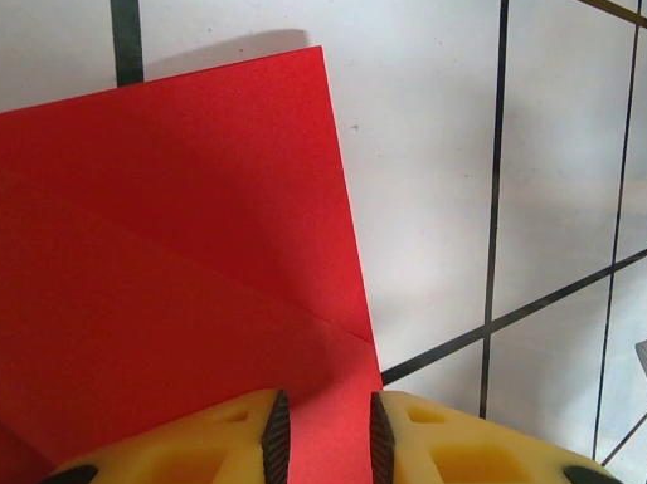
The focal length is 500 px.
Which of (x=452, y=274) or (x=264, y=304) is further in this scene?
(x=452, y=274)

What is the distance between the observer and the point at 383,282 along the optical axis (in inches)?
4.42

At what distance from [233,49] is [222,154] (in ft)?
0.057

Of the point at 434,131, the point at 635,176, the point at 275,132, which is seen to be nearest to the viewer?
the point at 275,132

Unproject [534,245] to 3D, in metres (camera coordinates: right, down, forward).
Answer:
(0.067, 0.001, 0.159)

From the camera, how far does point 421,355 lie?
0.414 feet

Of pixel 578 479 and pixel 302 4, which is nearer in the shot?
pixel 578 479

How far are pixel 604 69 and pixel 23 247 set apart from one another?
0.626 ft

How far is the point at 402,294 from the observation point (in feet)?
0.385

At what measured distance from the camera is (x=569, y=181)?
0.170m

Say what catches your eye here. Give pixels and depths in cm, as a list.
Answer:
- red paper (173, 254): 7.5 cm

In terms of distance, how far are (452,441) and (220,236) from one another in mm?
46

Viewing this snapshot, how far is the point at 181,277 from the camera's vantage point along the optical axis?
0.250ft

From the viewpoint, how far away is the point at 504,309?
152 millimetres

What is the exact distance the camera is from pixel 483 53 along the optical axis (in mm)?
125

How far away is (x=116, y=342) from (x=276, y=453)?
3.3 cm

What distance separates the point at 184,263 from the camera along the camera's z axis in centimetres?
7.6

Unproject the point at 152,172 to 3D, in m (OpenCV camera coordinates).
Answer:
(-0.024, -0.010, 0.071)
